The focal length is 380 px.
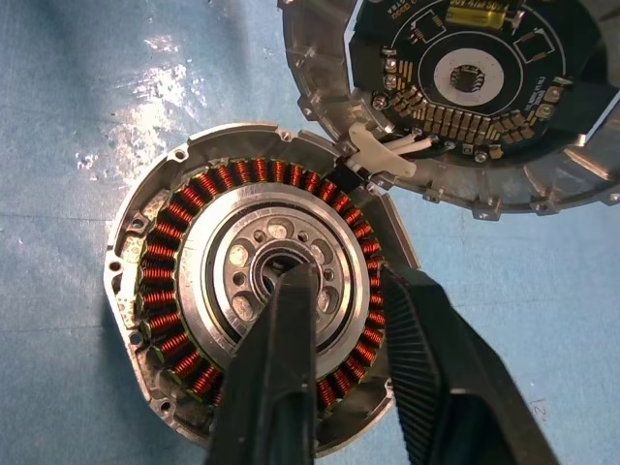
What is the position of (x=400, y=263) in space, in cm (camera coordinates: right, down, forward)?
(3.3, 1.1, 13.1)

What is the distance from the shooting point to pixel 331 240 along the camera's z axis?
0.124m

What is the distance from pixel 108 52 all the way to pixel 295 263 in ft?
0.357

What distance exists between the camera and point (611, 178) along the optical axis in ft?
0.327

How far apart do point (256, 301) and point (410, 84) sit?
0.250 feet

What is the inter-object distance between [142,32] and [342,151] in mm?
98

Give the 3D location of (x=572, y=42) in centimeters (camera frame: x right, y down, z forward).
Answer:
(6.0, -4.3, 8.4)

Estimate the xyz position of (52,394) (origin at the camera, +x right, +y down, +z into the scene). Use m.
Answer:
(-0.075, 0.048, 0.111)

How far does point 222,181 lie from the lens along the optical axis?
0.119m

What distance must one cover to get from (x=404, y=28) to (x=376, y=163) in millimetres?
40

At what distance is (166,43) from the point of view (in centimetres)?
15.6

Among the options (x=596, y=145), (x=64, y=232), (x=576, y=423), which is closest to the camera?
(x=596, y=145)

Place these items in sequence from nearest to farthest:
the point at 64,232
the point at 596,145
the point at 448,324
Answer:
1. the point at 448,324
2. the point at 596,145
3. the point at 64,232

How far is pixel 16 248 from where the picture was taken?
0.116 meters

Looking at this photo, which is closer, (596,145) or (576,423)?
(596,145)

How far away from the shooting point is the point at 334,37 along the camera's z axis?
0.104 meters

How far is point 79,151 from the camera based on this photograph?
0.131 meters

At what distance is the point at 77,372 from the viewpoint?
0.116m

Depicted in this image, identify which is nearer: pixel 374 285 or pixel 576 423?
pixel 374 285

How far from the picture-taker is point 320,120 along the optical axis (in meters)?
0.125

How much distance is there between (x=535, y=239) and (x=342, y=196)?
19.4 cm

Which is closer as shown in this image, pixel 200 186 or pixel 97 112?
pixel 200 186

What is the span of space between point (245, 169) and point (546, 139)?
0.086 meters
